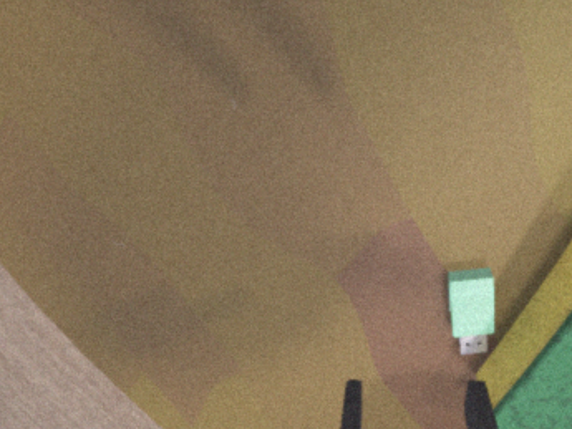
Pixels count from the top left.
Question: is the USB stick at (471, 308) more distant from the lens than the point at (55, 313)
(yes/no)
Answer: No.

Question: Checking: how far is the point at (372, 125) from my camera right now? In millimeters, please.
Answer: 179 mm.

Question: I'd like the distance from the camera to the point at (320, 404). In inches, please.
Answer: 9.6 in.

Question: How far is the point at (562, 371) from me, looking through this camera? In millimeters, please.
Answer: 165 mm.

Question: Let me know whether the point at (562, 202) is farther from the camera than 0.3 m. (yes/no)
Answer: No.

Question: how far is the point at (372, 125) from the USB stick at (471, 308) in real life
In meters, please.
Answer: 0.086 m.

